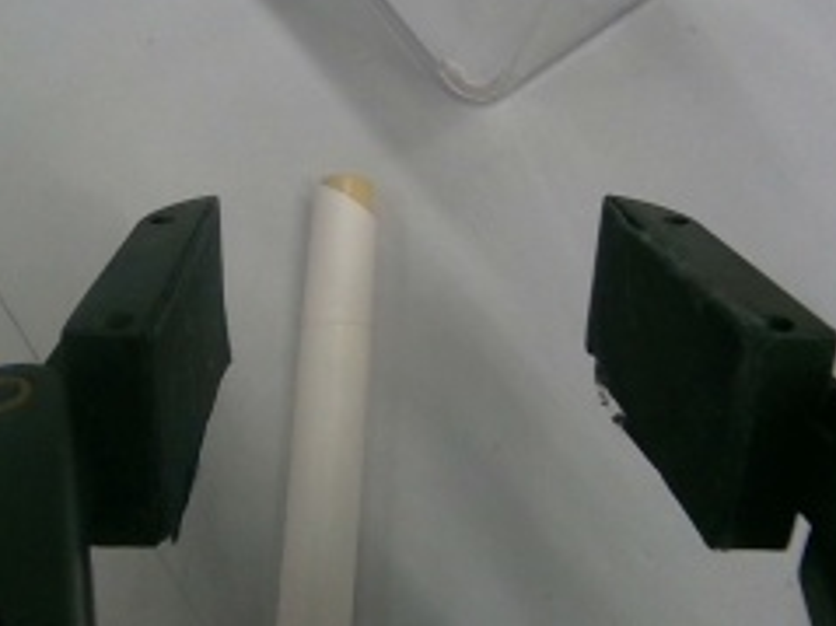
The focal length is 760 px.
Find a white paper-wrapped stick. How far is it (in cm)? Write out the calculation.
Position in the image: (323, 487)
Opposite edges: (296, 402), (365, 407)
Size in the image = √((365 − 296)² + (407 − 402)²) = 69 px
Physical size ≈ 1.3 cm
Depth = focal length × physical size / size in the image = 760 × 1.3 / 69 = 14.3 cm
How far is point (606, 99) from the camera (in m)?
0.161
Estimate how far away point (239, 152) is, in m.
0.156
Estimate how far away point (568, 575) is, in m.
0.135
